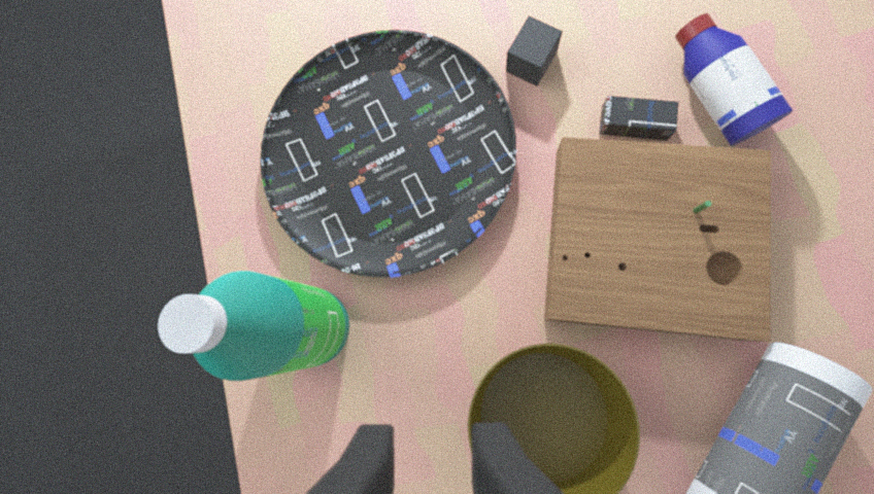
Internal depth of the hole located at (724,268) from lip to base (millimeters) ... 15 mm
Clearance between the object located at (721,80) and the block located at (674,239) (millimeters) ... 10 mm
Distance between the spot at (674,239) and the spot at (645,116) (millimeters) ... 109 mm
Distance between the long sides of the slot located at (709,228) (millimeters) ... 6 mm
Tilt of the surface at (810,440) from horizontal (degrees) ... 0 degrees
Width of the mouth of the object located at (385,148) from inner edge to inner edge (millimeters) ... 226 mm
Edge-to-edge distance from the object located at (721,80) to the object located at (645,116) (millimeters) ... 19 mm
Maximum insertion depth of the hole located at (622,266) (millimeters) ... 9 mm
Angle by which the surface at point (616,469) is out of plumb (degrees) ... 8 degrees
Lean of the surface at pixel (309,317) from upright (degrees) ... 0 degrees
